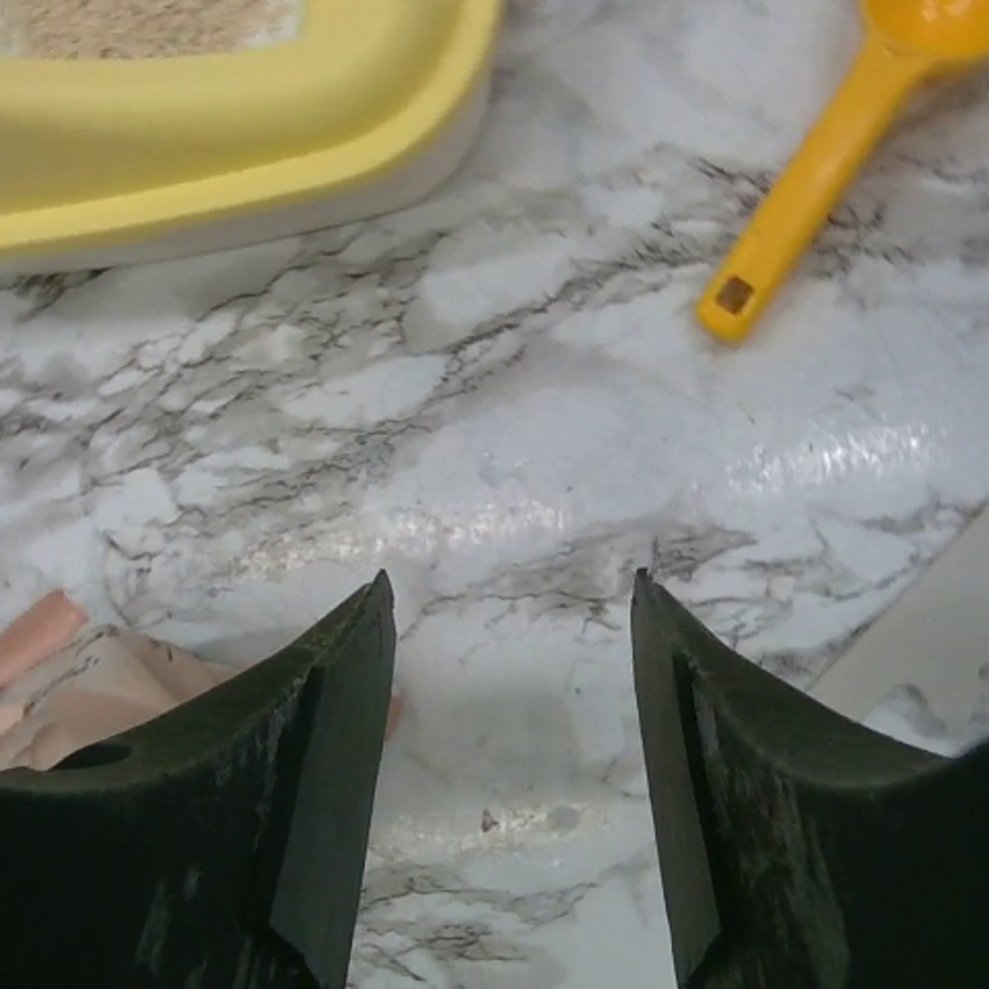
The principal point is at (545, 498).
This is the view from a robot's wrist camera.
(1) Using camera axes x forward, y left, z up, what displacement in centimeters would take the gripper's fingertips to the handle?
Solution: (12.7, -12.2, 16.3)
